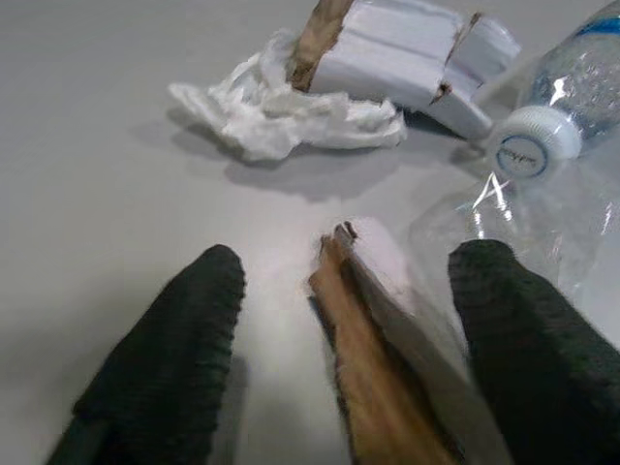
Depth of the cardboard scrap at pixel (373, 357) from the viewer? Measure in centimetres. around 10.8 centimetres
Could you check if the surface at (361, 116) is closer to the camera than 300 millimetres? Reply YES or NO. YES
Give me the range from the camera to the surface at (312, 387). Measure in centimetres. around 11.0 centimetres
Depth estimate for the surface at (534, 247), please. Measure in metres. around 0.147 metres
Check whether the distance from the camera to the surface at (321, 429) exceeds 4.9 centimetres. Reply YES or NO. YES
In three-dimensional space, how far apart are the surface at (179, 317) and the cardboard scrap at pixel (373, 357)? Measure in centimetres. around 5.8 centimetres
